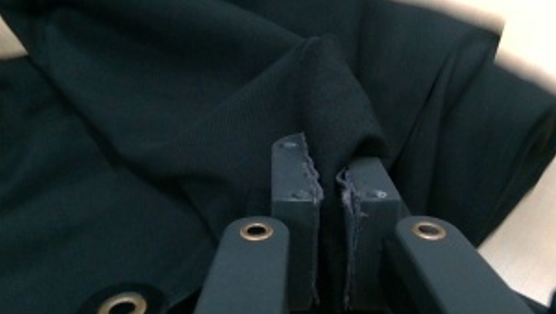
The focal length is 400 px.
what depth is the spot at pixel <486, 137> at
Answer:
Approx. 13.4cm
Judge whether the spot at pixel <466, 80> lies more than 6cm away from the camera.
Answer:
Yes
is the spot at pixel <218, 193> further away than 30cm from cam
Answer:
No
Estimate depth: the spot at pixel <497, 71>.
Answer:
Approx. 15.3cm
Please report the distance between the lens and the spot at pixel <383, 220>.
Answer:
Approx. 7.9cm
the depth at the spot at pixel <148, 113>?
Answer:
Approx. 17.7cm
The spot at pixel <519, 246> — depth?
Answer:
Approx. 13.5cm
